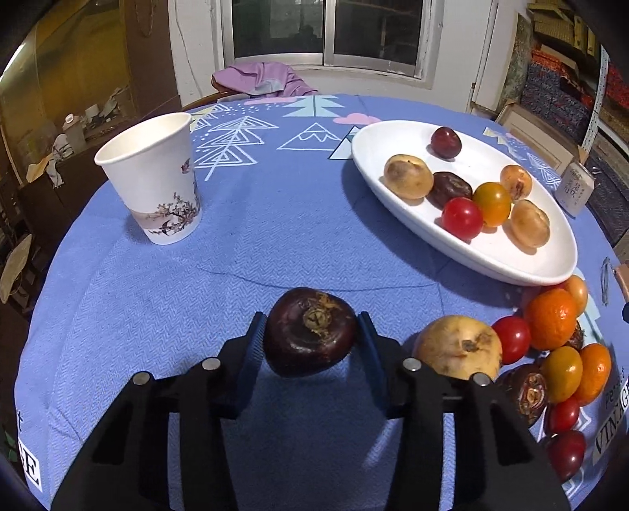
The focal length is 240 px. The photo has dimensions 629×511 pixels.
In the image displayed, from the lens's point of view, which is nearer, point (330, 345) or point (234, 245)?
point (330, 345)

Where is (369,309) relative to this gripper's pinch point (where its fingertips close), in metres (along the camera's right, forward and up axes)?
(0.034, 0.004, 0.006)

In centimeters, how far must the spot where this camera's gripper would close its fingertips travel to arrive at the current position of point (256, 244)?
6.7

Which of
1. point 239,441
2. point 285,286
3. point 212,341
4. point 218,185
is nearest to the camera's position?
point 239,441

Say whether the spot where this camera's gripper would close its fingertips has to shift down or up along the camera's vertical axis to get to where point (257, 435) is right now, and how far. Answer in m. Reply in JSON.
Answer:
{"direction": "down", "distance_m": 0.048}

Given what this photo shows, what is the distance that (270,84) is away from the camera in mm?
756

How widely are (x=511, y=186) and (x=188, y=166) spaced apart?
311mm

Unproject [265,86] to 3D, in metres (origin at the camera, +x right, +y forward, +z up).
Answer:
(-0.176, 0.761, 0.679)

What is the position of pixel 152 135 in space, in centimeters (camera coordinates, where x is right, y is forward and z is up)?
(-12.3, 14.1, 9.6)

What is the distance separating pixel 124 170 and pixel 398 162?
0.189 meters

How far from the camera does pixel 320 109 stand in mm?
348

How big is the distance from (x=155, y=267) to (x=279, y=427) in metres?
0.132

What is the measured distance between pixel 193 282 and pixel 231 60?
140.8 centimetres

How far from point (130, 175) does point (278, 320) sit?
12.1 cm

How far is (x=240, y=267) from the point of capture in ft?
0.494

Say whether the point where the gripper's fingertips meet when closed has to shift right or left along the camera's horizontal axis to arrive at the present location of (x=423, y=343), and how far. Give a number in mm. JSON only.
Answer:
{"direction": "right", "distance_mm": 51}

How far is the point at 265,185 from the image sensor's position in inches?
8.20

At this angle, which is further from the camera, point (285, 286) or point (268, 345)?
point (285, 286)

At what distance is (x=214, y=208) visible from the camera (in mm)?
189

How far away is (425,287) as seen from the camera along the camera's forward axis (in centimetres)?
14.3

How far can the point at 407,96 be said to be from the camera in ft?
3.435

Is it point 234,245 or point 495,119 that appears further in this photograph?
point 495,119

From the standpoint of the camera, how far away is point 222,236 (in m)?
0.167

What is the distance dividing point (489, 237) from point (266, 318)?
0.185 meters

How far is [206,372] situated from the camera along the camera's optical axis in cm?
7.0

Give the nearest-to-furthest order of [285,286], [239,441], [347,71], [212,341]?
[239,441], [212,341], [285,286], [347,71]

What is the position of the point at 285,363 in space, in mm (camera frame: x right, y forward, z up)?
(-11, 99, -46)
